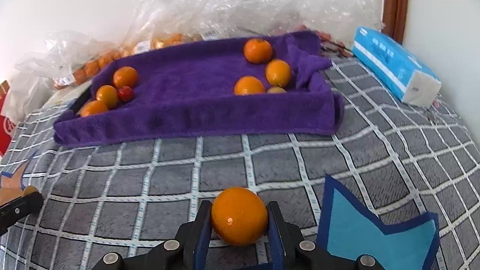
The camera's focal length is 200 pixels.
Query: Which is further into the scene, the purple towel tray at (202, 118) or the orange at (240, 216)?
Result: The purple towel tray.
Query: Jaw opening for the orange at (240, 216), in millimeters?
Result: 33 mm.
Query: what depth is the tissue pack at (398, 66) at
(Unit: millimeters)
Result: 194 mm.
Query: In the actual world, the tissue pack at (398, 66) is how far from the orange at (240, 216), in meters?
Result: 0.279 m.
